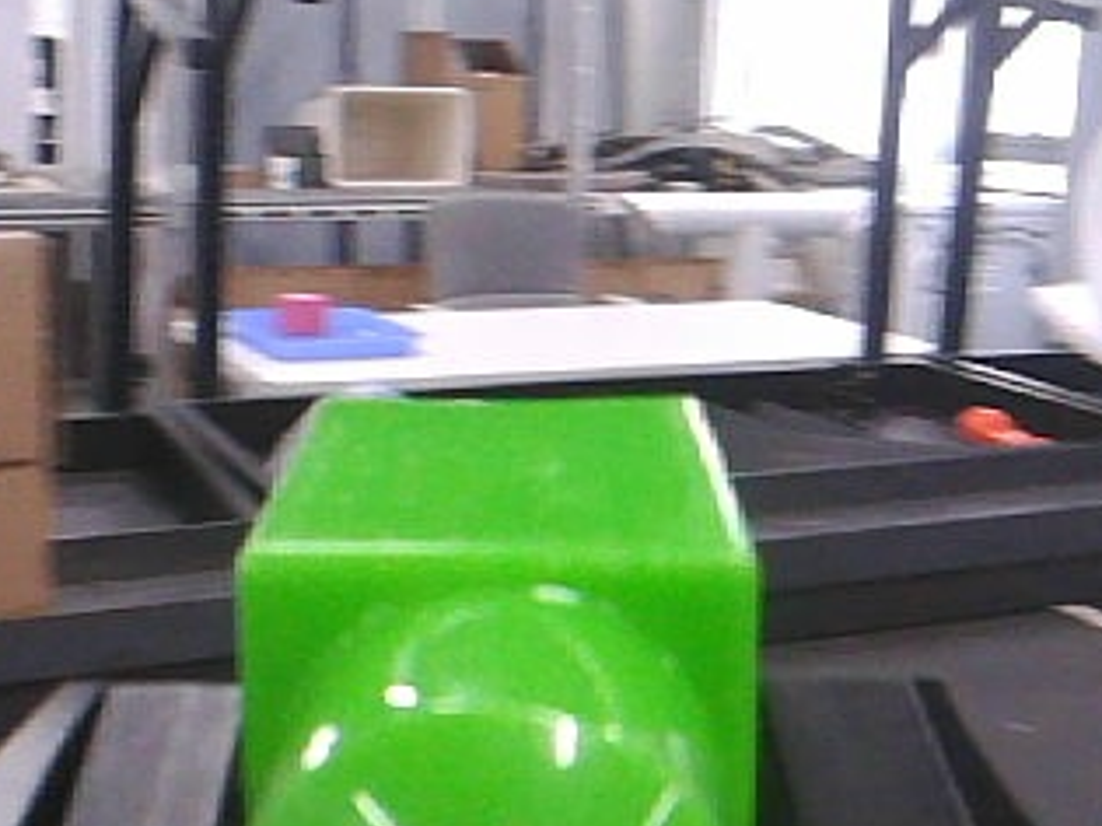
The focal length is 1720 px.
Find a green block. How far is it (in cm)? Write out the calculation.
Pixel: (495, 558)
Endpoints: (243, 806), (757, 806)
Apparent size = 757 - 243 = 514 px
Real size: about 3.1 cm
Distance = focal length * real size / apparent size = 1720 * 3.1 / 514 = 10.4 cm
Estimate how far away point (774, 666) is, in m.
1.16
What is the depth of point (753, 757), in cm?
10.6
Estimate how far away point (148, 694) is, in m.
0.12
